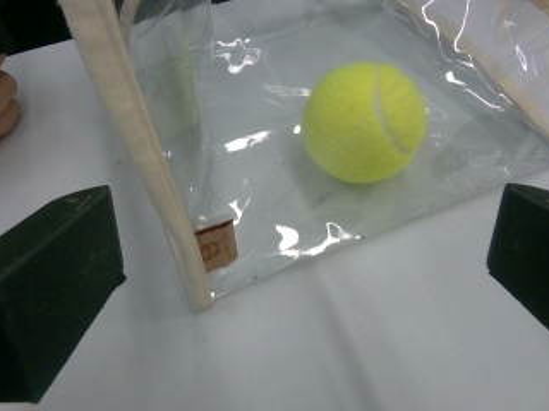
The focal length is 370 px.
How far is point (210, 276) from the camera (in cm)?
20.3
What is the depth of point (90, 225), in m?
0.076
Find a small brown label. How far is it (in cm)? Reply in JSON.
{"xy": [217, 245], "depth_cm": 16.5}
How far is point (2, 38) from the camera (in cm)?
14.8
